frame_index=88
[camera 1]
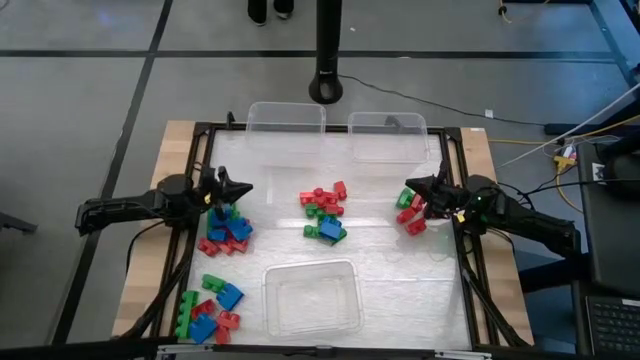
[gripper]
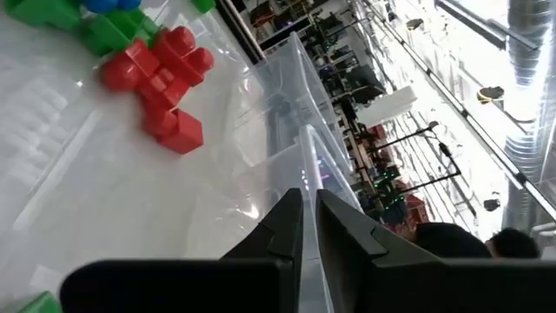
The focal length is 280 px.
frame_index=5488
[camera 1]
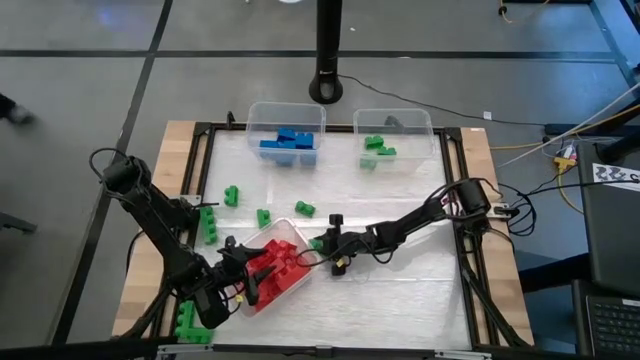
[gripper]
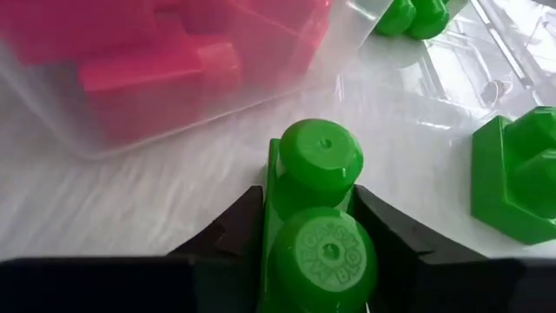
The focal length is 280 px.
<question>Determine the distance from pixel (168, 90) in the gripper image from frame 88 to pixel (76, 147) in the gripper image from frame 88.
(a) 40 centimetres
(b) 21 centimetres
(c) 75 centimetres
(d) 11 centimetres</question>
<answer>(d) 11 centimetres</answer>
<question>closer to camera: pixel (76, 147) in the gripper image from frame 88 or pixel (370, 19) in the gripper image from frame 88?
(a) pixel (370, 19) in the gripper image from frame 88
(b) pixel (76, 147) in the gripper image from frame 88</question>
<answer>(b) pixel (76, 147) in the gripper image from frame 88</answer>
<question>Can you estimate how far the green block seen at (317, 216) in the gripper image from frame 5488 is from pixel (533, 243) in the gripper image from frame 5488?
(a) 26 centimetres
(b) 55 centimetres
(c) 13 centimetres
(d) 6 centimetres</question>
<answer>(c) 13 centimetres</answer>
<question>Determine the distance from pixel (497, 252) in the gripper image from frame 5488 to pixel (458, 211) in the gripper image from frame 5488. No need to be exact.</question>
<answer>2 centimetres</answer>
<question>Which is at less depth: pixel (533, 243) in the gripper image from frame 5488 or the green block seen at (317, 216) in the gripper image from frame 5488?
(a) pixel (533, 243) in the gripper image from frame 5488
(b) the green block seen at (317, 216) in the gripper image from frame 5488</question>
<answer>(b) the green block seen at (317, 216) in the gripper image from frame 5488</answer>
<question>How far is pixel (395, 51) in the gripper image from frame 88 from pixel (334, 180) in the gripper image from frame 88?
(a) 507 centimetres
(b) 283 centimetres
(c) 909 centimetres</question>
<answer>(a) 507 centimetres</answer>
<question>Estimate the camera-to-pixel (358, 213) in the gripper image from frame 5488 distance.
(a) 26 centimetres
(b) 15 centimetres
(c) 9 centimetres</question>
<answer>(c) 9 centimetres</answer>
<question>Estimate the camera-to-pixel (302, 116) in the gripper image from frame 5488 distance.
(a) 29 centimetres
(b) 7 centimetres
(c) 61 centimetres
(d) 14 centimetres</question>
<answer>(d) 14 centimetres</answer>
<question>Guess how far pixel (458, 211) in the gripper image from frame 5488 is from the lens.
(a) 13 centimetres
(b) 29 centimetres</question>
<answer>(a) 13 centimetres</answer>
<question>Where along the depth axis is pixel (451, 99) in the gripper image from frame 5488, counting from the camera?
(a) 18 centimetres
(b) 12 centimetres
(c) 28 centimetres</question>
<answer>(a) 18 centimetres</answer>
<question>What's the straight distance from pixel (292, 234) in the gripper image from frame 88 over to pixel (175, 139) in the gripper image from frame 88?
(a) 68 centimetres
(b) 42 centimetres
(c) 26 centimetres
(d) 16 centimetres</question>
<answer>(c) 26 centimetres</answer>
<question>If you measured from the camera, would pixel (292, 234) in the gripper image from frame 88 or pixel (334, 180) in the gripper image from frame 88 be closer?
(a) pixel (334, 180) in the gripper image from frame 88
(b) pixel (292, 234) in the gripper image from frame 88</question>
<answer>(b) pixel (292, 234) in the gripper image from frame 88</answer>
